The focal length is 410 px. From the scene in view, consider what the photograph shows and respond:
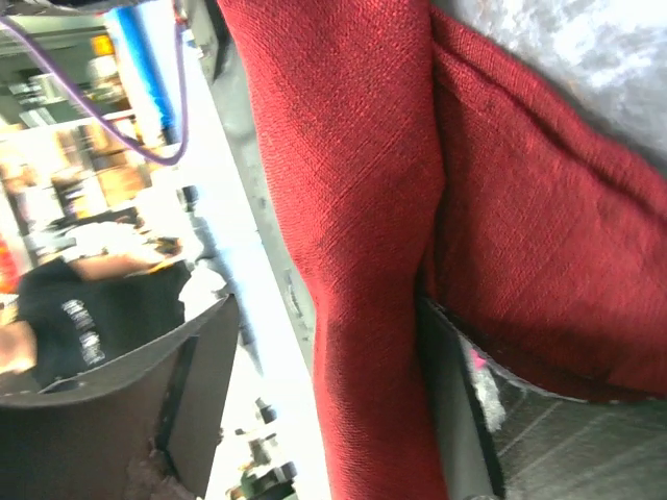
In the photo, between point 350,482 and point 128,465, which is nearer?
point 128,465

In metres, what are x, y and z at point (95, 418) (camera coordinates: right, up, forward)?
(-0.035, -0.025, 0.060)

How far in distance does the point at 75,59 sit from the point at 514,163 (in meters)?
4.578

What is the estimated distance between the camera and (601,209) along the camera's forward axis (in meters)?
0.080

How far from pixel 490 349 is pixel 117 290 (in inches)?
42.67

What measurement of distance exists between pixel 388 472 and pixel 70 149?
12.497ft

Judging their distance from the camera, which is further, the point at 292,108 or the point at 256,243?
the point at 256,243

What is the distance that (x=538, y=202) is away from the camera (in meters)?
0.093

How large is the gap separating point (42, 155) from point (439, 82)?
3836 millimetres

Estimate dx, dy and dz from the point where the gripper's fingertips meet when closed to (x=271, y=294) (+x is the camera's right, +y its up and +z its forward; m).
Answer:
(-0.059, -0.023, 0.264)

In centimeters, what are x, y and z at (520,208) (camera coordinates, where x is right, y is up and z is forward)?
(4.5, 1.0, 9.7)

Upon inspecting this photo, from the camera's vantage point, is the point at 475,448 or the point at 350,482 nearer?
the point at 475,448

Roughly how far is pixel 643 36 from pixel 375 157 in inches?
2.22

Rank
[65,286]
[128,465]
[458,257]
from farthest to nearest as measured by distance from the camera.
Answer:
1. [65,286]
2. [458,257]
3. [128,465]

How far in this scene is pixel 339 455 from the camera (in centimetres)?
12.8

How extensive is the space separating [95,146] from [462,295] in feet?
12.425

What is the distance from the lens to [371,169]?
105 millimetres

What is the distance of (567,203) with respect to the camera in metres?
0.086

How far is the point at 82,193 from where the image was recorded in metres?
3.147

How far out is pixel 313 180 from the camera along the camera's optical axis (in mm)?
110

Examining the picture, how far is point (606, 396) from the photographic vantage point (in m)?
0.062

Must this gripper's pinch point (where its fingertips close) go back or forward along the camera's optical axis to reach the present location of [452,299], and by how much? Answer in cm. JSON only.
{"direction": "back", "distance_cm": 2.6}

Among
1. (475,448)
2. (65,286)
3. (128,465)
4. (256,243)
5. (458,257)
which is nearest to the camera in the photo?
(128,465)

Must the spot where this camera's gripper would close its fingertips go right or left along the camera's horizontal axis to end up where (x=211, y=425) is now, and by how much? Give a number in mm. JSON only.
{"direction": "left", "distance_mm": 33}

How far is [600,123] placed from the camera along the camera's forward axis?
77 millimetres

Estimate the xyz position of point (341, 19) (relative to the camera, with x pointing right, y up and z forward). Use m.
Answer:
(0.002, 0.059, 0.103)

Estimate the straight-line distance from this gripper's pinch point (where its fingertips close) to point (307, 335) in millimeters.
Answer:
180
